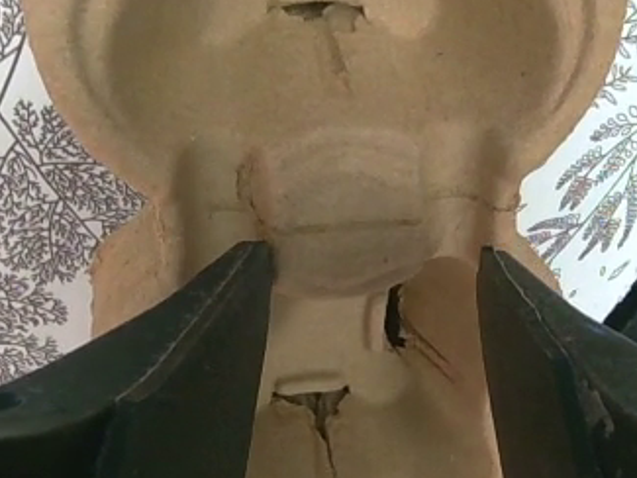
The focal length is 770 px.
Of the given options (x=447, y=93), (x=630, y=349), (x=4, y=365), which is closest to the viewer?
(x=630, y=349)

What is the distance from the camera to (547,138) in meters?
0.144

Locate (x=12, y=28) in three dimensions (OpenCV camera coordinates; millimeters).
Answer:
(-74, -51, 188)

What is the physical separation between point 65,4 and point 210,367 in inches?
2.45

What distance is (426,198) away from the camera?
150 millimetres

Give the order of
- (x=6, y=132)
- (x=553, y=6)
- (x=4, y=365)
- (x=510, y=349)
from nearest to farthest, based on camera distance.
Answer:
(x=510, y=349)
(x=553, y=6)
(x=6, y=132)
(x=4, y=365)

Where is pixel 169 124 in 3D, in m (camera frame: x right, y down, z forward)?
(-0.027, -0.021, 0.142)

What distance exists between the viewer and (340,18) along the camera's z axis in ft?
0.550

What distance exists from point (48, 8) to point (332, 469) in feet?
0.456

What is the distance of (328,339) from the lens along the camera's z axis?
0.215m

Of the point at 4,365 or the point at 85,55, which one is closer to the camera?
the point at 85,55

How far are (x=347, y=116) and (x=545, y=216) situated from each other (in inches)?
4.69

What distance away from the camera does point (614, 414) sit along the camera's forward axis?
7.1cm

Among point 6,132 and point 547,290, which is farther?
point 6,132

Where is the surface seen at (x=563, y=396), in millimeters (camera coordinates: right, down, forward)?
(27, 17, 84)

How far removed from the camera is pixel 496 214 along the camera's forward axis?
15.4 cm

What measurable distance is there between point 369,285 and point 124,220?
0.091 metres

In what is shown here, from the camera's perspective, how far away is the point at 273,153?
0.469ft

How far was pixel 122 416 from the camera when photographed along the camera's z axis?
0.238 ft

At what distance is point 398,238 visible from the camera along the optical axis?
151mm

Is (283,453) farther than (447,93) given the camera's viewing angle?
Yes

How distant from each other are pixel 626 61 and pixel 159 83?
0.468 feet

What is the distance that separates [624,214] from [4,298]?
192mm
